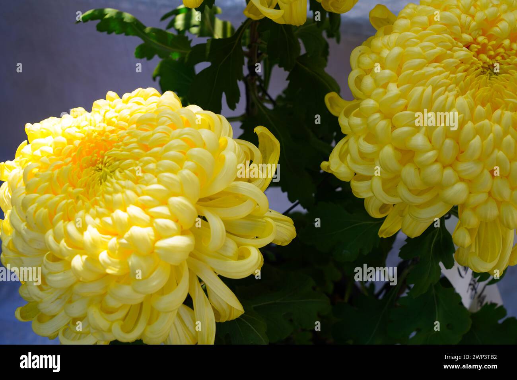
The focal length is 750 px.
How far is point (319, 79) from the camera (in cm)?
47.7
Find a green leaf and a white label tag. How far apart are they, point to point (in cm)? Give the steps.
Green leaf: at (140, 30), depth ≈ 50.1 cm
White label tag: at (471, 287), depth ≈ 49.6 cm
Gap across the image ≈ 27.8 cm
Depth gap = 50.1 − 49.6 = 0.5 cm
Distance = √(gap across the image² + depth gap²) = √(27.8² + 0.5²) = 27.8 cm
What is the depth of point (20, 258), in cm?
38.5
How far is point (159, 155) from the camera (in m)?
0.37
